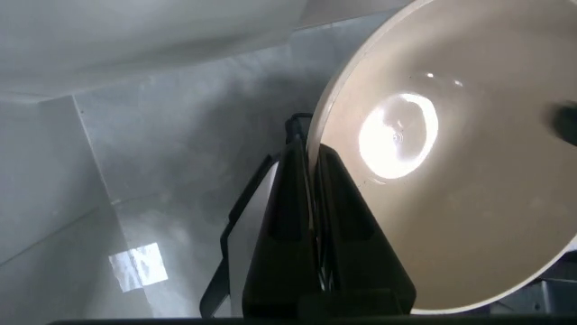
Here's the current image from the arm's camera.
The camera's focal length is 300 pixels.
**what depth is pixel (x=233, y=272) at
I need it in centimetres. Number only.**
47.2

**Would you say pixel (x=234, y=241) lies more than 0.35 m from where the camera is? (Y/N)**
Y

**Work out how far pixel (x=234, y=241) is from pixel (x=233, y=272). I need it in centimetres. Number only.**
5.1

